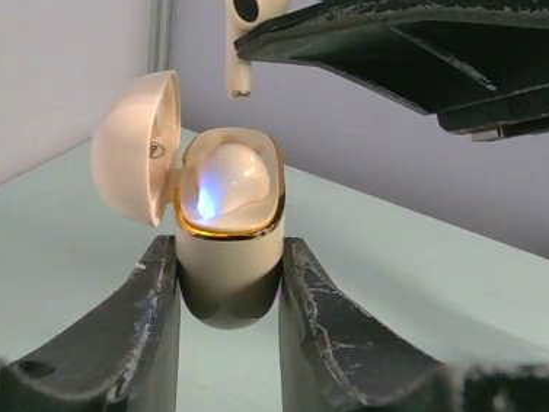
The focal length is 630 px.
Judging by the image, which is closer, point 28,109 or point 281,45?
point 281,45

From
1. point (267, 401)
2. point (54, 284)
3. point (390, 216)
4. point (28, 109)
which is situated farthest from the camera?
point (390, 216)

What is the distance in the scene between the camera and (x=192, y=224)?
12.1 cm

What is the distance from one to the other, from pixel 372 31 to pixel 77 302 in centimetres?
56.1

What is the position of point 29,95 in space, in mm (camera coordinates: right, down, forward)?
(-325, -147, 810)

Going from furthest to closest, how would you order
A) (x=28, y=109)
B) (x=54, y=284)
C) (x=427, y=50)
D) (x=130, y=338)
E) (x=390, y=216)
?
(x=390, y=216), (x=28, y=109), (x=54, y=284), (x=427, y=50), (x=130, y=338)

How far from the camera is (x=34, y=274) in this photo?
670 millimetres

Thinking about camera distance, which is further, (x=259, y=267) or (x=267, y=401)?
(x=259, y=267)

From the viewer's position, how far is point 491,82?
17.4cm

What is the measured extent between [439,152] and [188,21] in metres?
0.449

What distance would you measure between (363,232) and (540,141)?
269mm

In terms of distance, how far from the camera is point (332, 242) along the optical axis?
80.7 cm

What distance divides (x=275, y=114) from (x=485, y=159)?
326 millimetres

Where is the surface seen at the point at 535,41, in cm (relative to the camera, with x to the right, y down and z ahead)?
(6.8, -4.3, 16.4)

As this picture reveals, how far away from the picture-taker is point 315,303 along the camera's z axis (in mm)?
105

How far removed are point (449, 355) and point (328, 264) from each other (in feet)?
0.580

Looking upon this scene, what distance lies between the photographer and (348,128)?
3.159ft

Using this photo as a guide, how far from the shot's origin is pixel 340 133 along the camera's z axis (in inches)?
38.22

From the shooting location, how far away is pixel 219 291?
0.349 feet

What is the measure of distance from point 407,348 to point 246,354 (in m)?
0.023

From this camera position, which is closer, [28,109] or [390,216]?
[28,109]

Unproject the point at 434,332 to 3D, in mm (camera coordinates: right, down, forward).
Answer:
(172, 136, 693)

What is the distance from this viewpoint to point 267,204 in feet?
0.407
